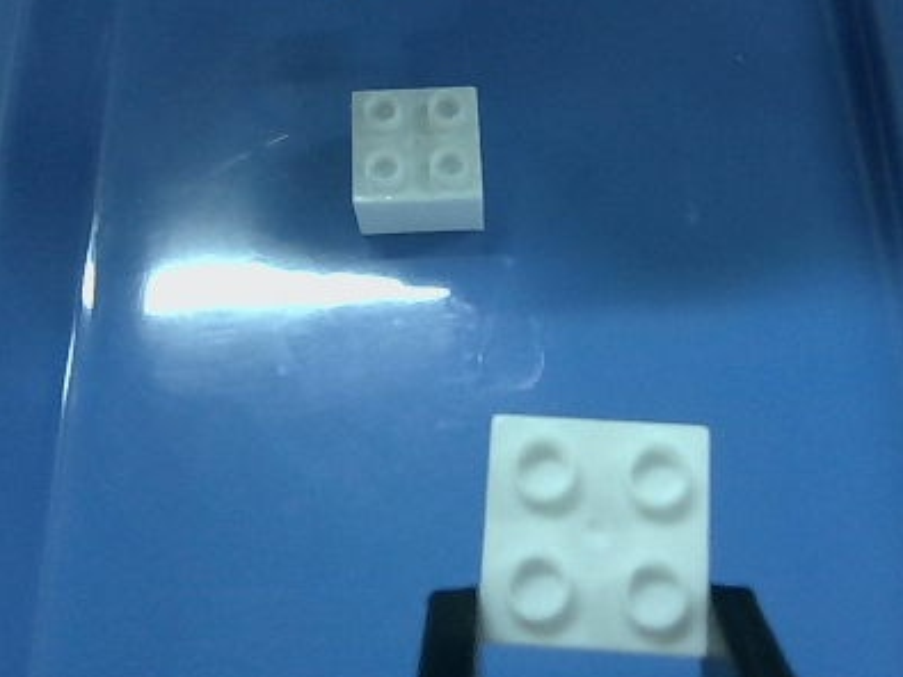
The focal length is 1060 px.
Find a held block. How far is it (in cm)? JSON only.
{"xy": [600, 534], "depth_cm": 14.7}
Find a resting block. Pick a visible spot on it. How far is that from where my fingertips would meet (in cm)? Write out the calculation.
Where the fingertips would meet: pixel (590, 655), depth: about 16.0 cm
Resting block: pixel (419, 158), depth: about 26.0 cm
Ahead = object depth - fingertip depth = 26.0 - 16.0 = 10.0 cm
Right of the fingertips: about -3.4 cm
Down from the fingertips: about -8.5 cm
Straight-line distance = sqrt(ahead^2 + right^2 + down^2) = sqrt(10.0^2 + (-3.4)^2 + (-8.5)^2) = 13.6 cm
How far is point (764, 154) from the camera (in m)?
0.287
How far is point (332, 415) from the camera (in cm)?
25.7
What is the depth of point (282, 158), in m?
0.283
